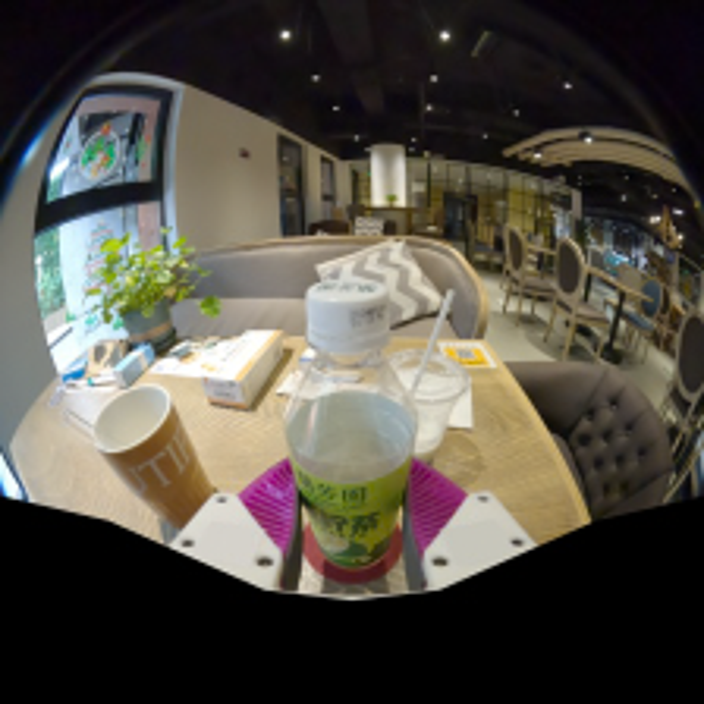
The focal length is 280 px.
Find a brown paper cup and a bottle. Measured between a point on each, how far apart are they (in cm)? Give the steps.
Brown paper cup: at (136, 429), depth ~ 19.3 cm
Bottle: at (350, 422), depth ~ 8.8 cm
Difference in the image plane ~ 21.5 cm
Depth difference = 19.3 - 8.8 = 10.5 cm
Straight-line distance = sqrt(difference in the image plane**2 + depth difference**2) = sqrt(21.5**2 + 10.5**2) = 23.9 cm
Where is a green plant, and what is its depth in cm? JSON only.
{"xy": [139, 281], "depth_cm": 42.7}
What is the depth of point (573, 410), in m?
0.57
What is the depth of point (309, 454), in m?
0.09
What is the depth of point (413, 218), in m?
4.91
